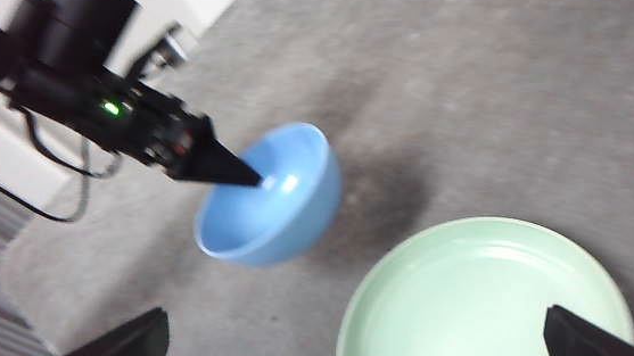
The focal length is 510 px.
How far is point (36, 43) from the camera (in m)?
0.359
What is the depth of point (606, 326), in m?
0.331
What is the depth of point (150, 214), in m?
0.625
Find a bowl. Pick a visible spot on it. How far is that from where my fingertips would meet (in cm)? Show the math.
Where the fingertips would meet: at (360, 323), depth ≈ 12.3 cm
Bowl: at (241, 229), depth ≈ 47.2 cm
Ahead = object depth - fingertip depth = 47.2 - 12.3 = 34.9 cm
Right of the fingertips ≈ -10.6 cm
Down from the fingertips ≈ -0.3 cm
Total distance = sqrt(ahead^2 + right^2 + down^2) = sqrt(34.9^2 + (-10.6)^2 + (-0.3)^2) = 36.5 cm
